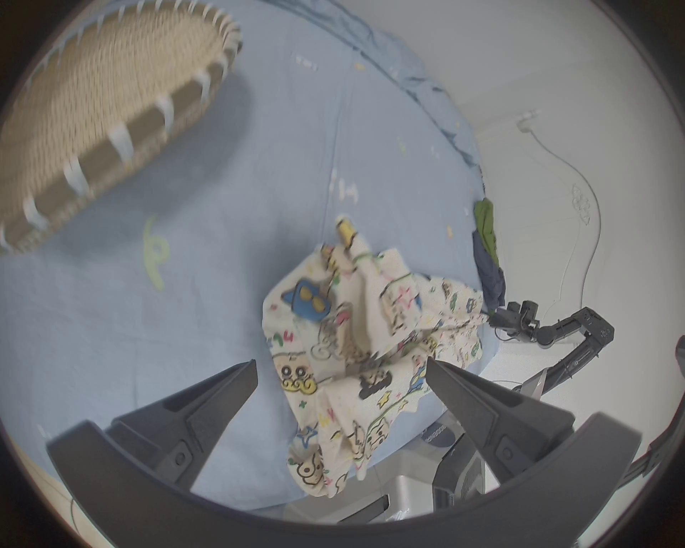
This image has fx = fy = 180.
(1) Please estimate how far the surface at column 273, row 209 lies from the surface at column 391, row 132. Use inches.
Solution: 12.3 inches.
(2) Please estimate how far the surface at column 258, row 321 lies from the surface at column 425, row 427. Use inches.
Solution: 14.5 inches.
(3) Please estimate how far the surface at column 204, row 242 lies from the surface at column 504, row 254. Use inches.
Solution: 48.8 inches.
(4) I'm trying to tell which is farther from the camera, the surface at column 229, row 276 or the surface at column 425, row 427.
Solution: The surface at column 425, row 427.
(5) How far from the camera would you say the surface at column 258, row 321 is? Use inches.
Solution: 5.5 inches.
